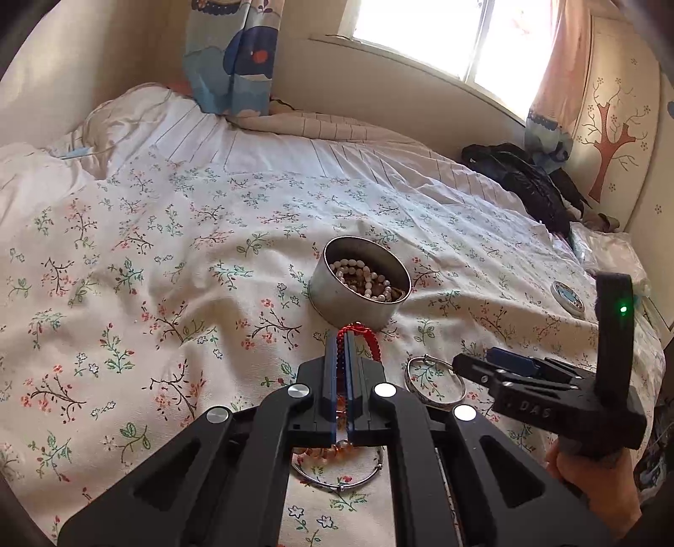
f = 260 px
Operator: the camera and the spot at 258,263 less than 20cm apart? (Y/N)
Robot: N.
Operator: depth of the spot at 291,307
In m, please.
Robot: 0.242m.
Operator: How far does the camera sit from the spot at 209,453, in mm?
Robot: 46mm.
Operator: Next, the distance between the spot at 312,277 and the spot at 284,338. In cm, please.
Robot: 8.4cm.
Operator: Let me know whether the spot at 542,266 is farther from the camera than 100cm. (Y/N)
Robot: N.
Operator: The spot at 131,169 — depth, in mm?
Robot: 358mm.
